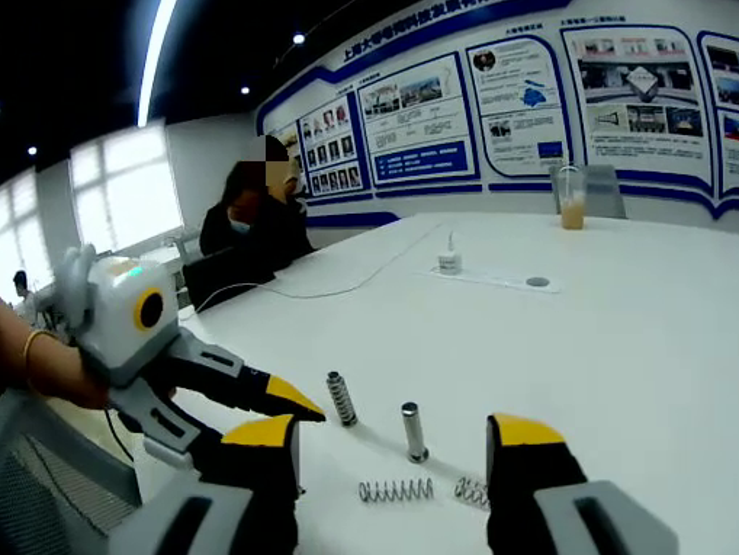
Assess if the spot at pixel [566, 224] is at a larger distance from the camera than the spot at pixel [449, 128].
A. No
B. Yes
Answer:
A
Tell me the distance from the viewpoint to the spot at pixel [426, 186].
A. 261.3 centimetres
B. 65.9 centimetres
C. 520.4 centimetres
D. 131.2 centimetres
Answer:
A
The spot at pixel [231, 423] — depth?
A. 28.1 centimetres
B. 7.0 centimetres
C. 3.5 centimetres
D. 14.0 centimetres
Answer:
A
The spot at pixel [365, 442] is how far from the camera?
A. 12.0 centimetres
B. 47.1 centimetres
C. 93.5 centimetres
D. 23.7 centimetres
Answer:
D
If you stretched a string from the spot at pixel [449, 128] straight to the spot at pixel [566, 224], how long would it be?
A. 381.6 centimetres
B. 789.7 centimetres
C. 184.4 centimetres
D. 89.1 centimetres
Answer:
C
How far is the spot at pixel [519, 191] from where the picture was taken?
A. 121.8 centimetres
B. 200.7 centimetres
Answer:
B
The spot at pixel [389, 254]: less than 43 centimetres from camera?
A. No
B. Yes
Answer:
A
